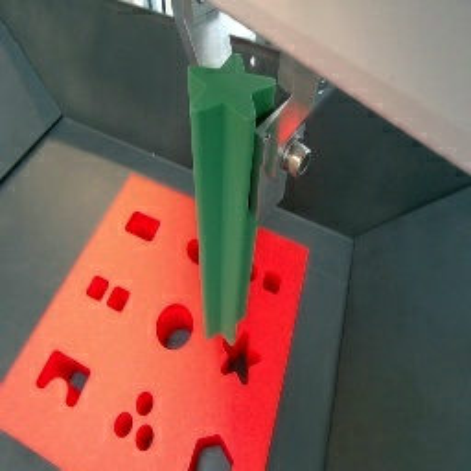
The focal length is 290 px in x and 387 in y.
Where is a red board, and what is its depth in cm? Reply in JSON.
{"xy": [109, 376], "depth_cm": 25.5}
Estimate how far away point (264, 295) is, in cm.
29.7
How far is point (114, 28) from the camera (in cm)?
37.8
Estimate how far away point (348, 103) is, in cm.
31.8
